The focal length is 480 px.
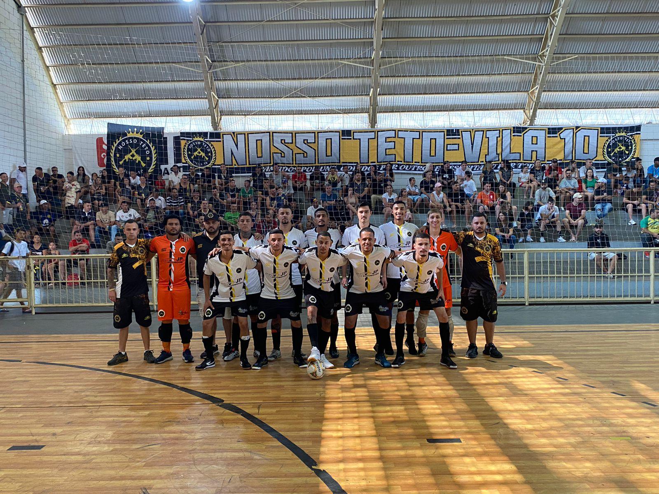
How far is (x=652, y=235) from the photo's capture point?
13594 millimetres

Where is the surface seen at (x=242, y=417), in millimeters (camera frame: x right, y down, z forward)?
(-817, 1610, 4496)

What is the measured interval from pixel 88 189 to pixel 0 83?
15.1ft

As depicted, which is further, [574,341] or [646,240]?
[646,240]

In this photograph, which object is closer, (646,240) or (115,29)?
(646,240)

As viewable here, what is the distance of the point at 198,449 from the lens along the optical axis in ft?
12.5

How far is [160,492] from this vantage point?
10.3ft

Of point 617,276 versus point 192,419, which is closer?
point 192,419

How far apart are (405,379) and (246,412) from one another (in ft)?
6.41

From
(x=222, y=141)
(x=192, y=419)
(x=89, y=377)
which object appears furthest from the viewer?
(x=222, y=141)

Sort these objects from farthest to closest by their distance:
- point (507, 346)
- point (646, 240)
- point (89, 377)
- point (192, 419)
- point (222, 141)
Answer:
point (222, 141), point (646, 240), point (507, 346), point (89, 377), point (192, 419)

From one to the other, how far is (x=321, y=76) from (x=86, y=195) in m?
9.73

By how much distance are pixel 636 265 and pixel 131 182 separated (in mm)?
14764

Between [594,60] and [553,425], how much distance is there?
1900 centimetres

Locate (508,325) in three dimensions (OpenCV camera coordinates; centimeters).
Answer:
(321, 142, 855)

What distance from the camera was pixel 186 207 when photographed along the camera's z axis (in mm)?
15578

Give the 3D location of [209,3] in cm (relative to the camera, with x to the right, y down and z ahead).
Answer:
(-422, -858, 1681)

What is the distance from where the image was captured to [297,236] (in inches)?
280

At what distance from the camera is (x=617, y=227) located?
15180mm

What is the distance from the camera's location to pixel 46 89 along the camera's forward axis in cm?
1856

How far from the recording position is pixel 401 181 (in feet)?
58.1

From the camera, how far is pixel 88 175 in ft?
58.0

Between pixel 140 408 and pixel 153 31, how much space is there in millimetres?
16559
